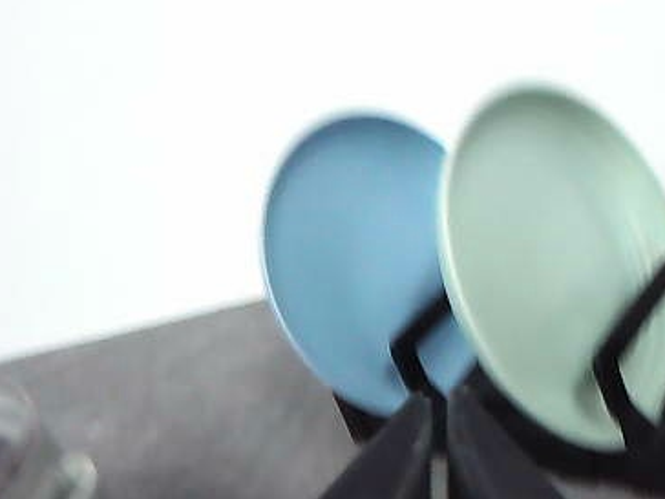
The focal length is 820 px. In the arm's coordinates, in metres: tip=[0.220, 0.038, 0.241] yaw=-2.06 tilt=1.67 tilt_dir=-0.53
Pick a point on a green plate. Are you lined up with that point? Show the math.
Green plate: pixel (559, 225)
Spot straight below the gripper: below the picture
Error right in the picture ≈ 0.045 m
Error up in the picture ≈ 0.357 m
Picture right, in the arm's axes = (cos(yaw), sin(yaw)) = (cos(-2.06), sin(-2.06)) = (-0.470, -0.883)
Picture up, in the arm's axes = (-sin(yaw), cos(yaw)) = (0.883, -0.470)
Move = error right × picture right + error up × picture up = 0.045 × (-0.470, -0.883) + 0.357 × (0.883, -0.470) = (0.294, -0.208) m
Target = tip + move = (0.220, 0.038) + (0.294, -0.208) = (0.514, -0.170) m
Distance to move = √(0.294² + (-0.208)²) = 0.360 m
Lined up (within 0.02 m)? 0.360 ≥ 0.02, so no
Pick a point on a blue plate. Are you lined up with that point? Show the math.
Blue plate: pixel (349, 233)
Spot straight below the gripper: below the picture
Error right in the picture ≈ -0.085 m
Error up in the picture ≈ 0.424 m
Picture right, in the arm's axes = (cos(yaw), sin(yaw)) = (cos(-2.06), sin(-2.06)) = (-0.470, -0.883)
Picture up, in the arm's axes = (-sin(yaw), cos(yaw)) = (0.883, -0.470)
Move = error right × picture right + error up × picture up = -0.085 × (-0.470, -0.883) + 0.424 × (0.883, -0.470) = (0.414, -0.124) m
Target = tip + move = (0.220, 0.038) + (0.414, -0.124) = (0.634, -0.086) m
Distance to move = √(0.414² + (-0.124)²) = 0.432 m
Lined up (within 0.02 m)? 0.432 ≥ 0.02, so no
